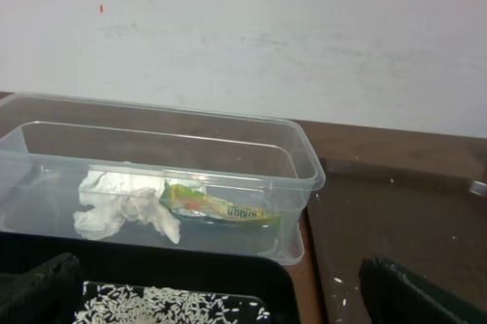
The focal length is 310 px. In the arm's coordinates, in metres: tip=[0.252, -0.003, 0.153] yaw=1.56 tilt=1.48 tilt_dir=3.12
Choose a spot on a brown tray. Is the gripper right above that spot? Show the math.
Brown tray: pixel (436, 222)
Going straight down, the gripper lands: below the picture
Error right in the picture ≈ 0.287 m
Error up in the picture ≈ 0.228 m
Picture right, in the arm's axes = (cos(yaw), sin(yaw)) = (cos(1.56), sin(1.56)) = (0.011, 1.000)
Picture up, in the arm's axes = (-sin(yaw), cos(yaw)) = (-1.000, 0.011)
Move = error right × picture right + error up × picture up = 0.287 × (0.011, 1.000) + 0.228 × (-1.000, 0.011) = (-0.225, 0.290) m
Goal = tip + move = (0.252, -0.003) + (-0.225, 0.290) = (0.027, 0.287) m
Distance to move = √((-0.225)² + 0.290²) = 0.367 m
Lined up (within 0.02 m)? 0.367 ≥ 0.02, so no
